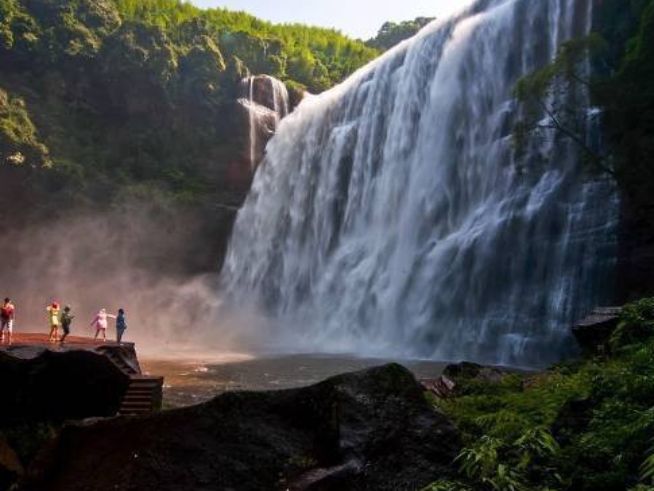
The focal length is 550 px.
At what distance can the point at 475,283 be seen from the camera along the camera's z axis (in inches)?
762

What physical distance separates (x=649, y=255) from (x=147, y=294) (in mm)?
28659

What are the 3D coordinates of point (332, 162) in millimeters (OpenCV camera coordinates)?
(287, -4655, 30964)

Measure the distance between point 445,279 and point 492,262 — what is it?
1976mm

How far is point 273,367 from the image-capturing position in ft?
55.5

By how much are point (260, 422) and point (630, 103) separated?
14723 millimetres

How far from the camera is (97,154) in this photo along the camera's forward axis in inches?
1469

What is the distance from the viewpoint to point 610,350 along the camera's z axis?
8.73 metres

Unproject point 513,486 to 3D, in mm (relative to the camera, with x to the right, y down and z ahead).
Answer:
(961, 1246, 2920)

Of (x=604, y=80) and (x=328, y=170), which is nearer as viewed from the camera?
(x=604, y=80)

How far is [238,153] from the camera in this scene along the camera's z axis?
3856 centimetres

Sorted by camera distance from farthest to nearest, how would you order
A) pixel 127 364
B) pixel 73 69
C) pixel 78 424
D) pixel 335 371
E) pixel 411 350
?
pixel 73 69
pixel 411 350
pixel 335 371
pixel 127 364
pixel 78 424

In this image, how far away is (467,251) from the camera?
20.0 m

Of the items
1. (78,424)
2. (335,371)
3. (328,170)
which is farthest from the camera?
(328,170)

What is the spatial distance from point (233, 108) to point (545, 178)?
2556 cm

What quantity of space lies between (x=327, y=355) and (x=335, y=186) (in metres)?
12.2

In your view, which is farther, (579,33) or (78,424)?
(579,33)

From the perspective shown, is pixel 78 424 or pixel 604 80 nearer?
pixel 78 424

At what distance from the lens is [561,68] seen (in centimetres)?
1620

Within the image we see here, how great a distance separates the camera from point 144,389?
10638 millimetres

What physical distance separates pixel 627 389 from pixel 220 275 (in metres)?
32.6

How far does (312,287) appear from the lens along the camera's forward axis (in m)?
28.8

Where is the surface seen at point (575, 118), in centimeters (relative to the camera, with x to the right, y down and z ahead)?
(785, -405, 1785)
